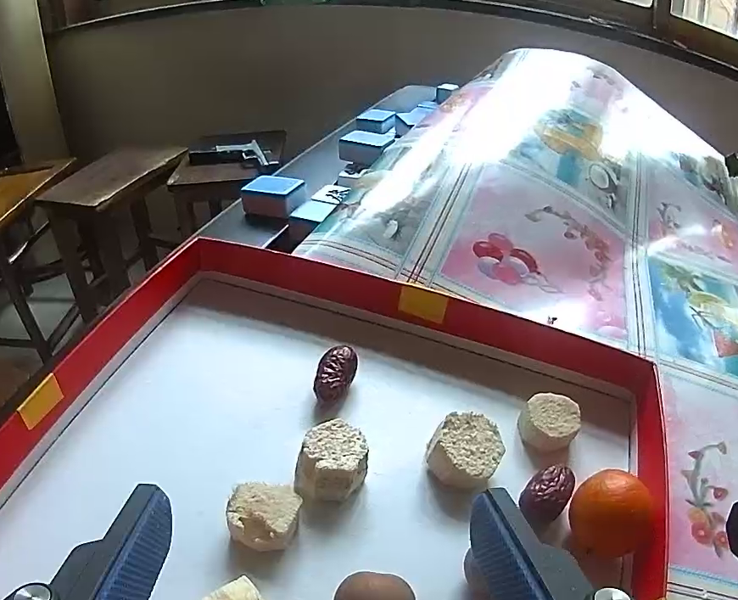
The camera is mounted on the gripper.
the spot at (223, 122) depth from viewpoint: 152 cm
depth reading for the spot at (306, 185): 39 cm
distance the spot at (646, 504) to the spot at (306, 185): 31 cm
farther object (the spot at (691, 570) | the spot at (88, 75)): the spot at (88, 75)
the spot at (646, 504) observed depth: 17 cm
